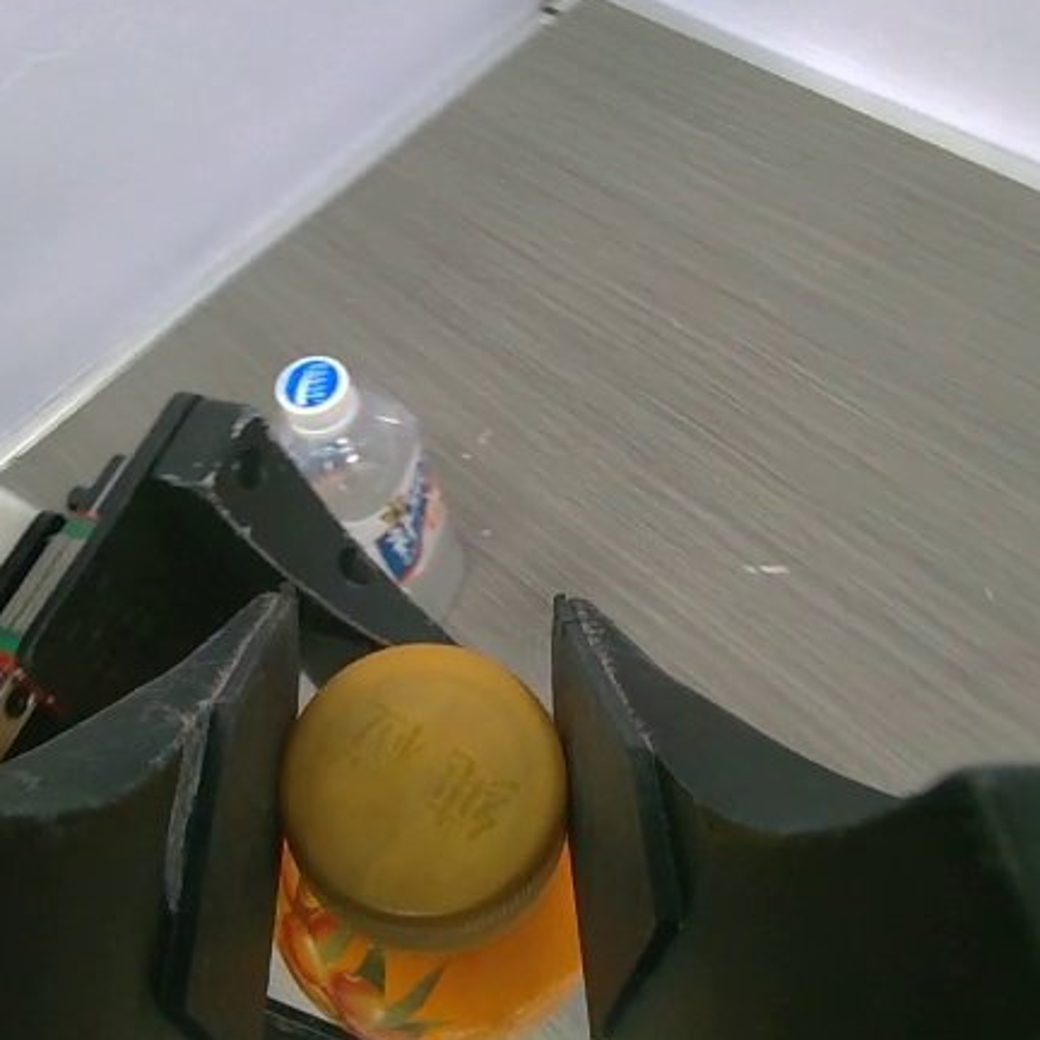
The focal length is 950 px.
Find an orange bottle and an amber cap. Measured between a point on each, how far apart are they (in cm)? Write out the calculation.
Orange bottle: at (424, 896), depth ≈ 11.7 cm
Amber cap: at (424, 769), depth ≈ 12.5 cm
Gap across the image ≈ 1.4 cm
Depth gap = 12.5 − 11.7 = 0.8 cm
Total distance = √(gap across the image² + depth gap²) = √(1.4² + 0.8²) = 1.6 cm
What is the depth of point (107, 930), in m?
0.064
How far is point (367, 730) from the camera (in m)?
0.128
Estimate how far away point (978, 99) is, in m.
0.627
